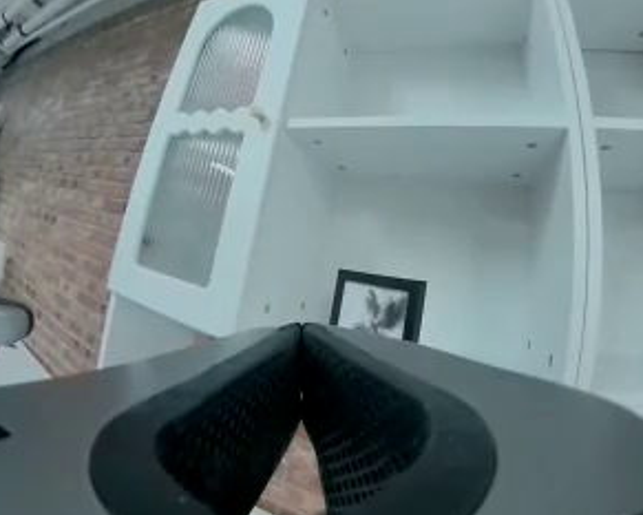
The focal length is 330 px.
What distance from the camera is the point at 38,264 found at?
126.7 centimetres

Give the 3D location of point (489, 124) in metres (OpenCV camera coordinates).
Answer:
(0.212, -0.155, 0.367)

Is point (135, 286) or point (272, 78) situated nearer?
point (272, 78)

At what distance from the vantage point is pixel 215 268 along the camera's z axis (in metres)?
0.472

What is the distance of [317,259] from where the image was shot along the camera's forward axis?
64.6 centimetres

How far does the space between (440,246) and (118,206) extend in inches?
42.11

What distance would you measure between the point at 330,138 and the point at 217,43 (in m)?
0.329

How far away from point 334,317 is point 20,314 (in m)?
0.393

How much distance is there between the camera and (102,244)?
108.5 centimetres

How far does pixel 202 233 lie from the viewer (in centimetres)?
49.8

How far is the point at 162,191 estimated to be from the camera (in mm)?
544

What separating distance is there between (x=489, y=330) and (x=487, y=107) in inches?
16.55

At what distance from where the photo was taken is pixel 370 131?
44.2cm

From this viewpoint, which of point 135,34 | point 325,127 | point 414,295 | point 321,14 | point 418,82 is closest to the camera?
point 414,295

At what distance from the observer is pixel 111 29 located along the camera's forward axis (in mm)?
1367

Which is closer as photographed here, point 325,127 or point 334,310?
point 325,127

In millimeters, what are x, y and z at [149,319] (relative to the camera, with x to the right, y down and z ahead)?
(-347, 139, 653)

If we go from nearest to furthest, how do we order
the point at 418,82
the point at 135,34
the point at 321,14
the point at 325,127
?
the point at 325,127, the point at 321,14, the point at 418,82, the point at 135,34

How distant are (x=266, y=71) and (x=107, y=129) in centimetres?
111.0

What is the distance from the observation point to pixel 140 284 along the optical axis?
1.745 ft

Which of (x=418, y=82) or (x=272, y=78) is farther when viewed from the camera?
(x=418, y=82)

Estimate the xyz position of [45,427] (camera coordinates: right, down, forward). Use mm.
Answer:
(-48, 34, 49)

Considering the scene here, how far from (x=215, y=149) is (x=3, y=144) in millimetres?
2569
